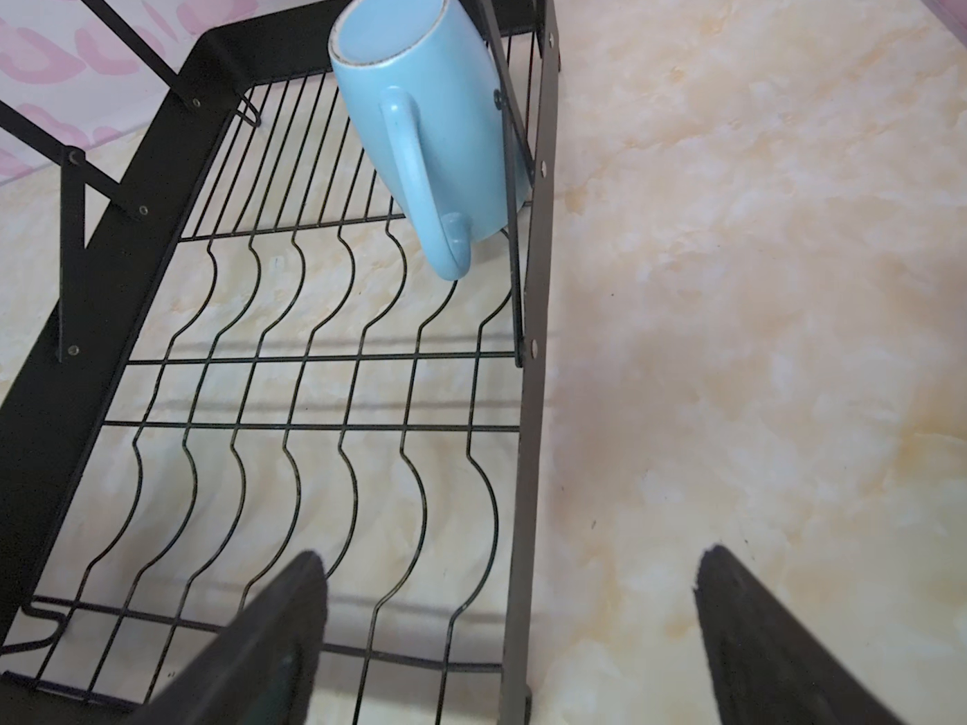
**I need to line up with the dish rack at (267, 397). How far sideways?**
14.2 centimetres to the left or so.

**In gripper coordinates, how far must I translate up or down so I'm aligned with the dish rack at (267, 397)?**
Go 7.6 centimetres down.

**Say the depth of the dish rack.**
Close to 27.3 centimetres.

